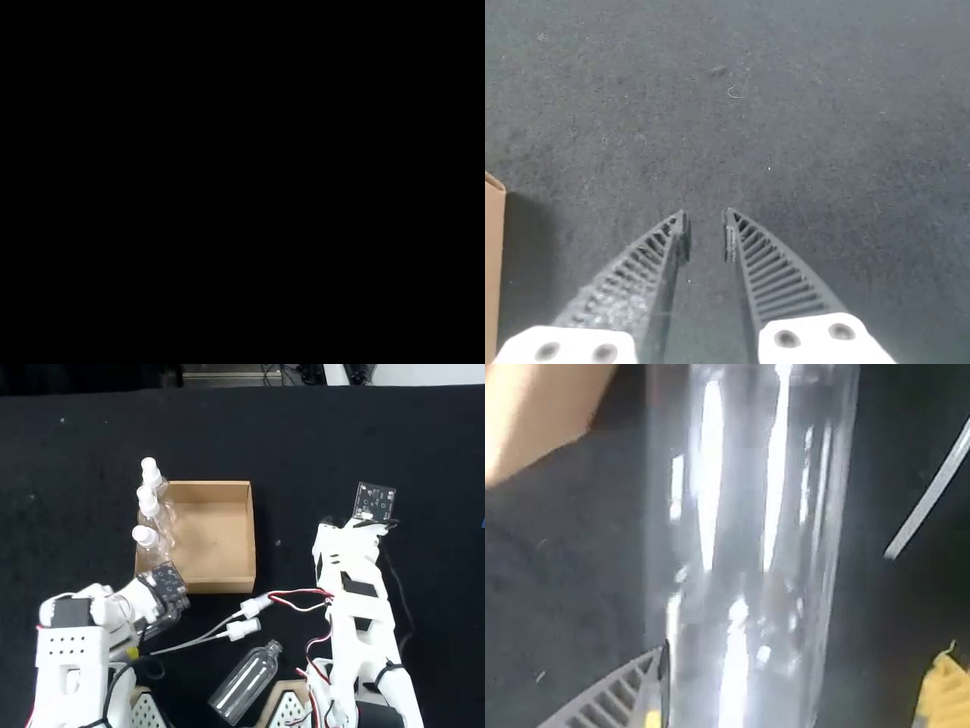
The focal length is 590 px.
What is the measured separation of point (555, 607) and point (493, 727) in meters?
0.05

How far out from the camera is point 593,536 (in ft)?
0.54

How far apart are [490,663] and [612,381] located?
0.308ft

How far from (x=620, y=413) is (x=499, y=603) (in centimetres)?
6.8

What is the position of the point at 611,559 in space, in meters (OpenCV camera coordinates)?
(-0.033, 0.004, 0.164)

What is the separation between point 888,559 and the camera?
0.15 m

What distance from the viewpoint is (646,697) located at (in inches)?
4.50

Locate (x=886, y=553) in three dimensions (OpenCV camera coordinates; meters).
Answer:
(0.042, 0.002, 0.153)

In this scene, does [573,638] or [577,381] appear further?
[573,638]

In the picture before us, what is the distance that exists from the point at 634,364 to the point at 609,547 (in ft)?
0.16

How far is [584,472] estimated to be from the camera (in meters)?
0.16

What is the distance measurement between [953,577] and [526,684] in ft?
0.42

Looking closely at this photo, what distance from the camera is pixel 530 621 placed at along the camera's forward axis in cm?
17.3

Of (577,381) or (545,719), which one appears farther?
(545,719)

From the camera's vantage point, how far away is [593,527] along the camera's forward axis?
16.2 centimetres

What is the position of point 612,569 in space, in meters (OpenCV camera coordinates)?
(-0.033, 0.007, 0.165)

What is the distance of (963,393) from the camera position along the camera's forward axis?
140mm

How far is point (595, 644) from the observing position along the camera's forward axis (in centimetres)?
17.2

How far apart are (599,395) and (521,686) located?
0.09 m

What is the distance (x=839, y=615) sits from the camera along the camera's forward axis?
16.0 centimetres
